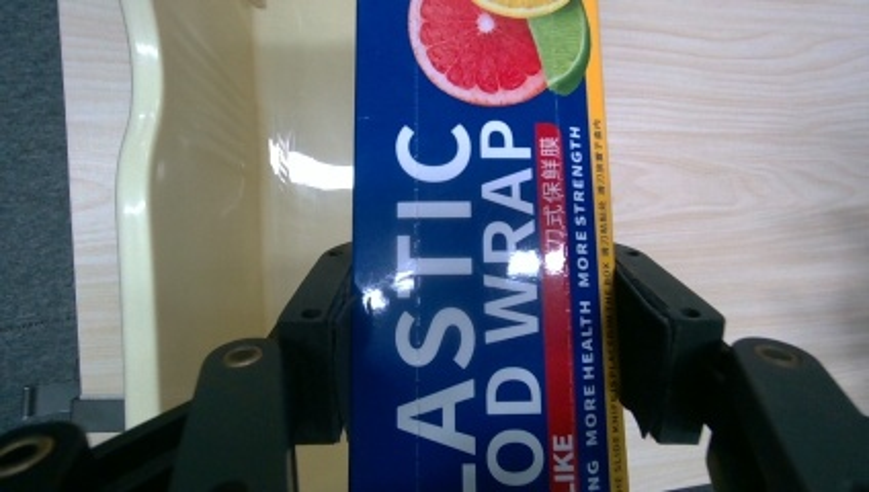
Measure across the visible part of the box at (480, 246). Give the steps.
True size ≈ 5.0 cm
Edge pixels: (355, 246), (611, 246)
Apparent size = 611 − 355 = 256 px
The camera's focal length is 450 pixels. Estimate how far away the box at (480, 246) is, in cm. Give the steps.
Distance from the camera = focal length × true size / apparent size = 450 × 5.0 / 256 = 8.8 cm
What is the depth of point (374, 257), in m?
0.085
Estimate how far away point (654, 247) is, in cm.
35.6
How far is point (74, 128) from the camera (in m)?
0.270
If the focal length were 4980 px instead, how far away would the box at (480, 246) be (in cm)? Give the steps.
Distance from the camera = focal length × true size / apparent size = 4980 × 5.0 / 256 = 97.3 cm
